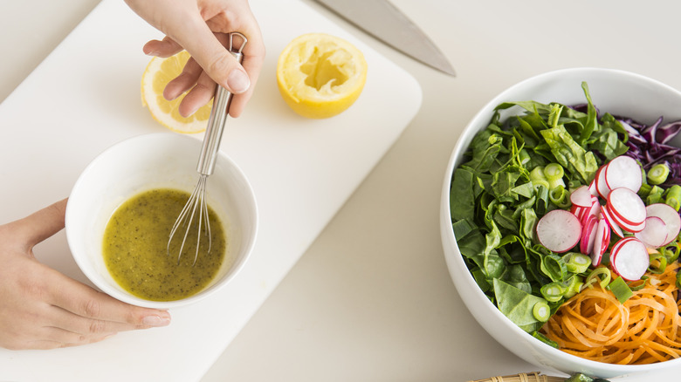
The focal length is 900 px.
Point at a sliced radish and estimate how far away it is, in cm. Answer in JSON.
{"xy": [600, 242], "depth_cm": 61.9}
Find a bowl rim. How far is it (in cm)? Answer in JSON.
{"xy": [208, 289], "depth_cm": 60.2}
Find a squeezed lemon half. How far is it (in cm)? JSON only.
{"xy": [320, 75], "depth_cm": 72.3}
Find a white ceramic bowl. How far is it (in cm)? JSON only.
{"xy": [149, 174], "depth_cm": 65.4}
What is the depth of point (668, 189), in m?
0.65
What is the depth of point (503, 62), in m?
0.77
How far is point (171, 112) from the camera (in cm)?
68.6
